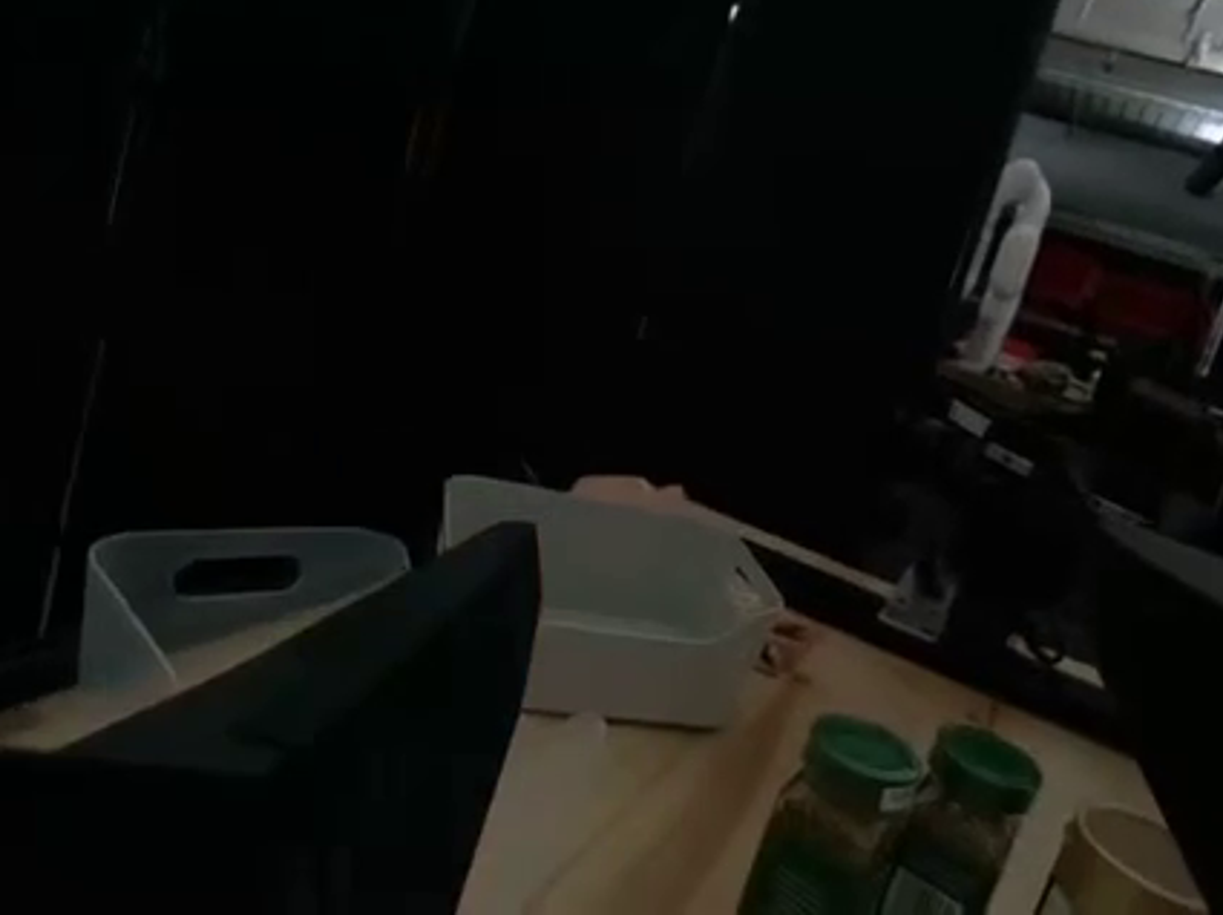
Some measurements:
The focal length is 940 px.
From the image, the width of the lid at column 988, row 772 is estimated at 0.041 metres.
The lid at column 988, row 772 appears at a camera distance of 0.367 metres.
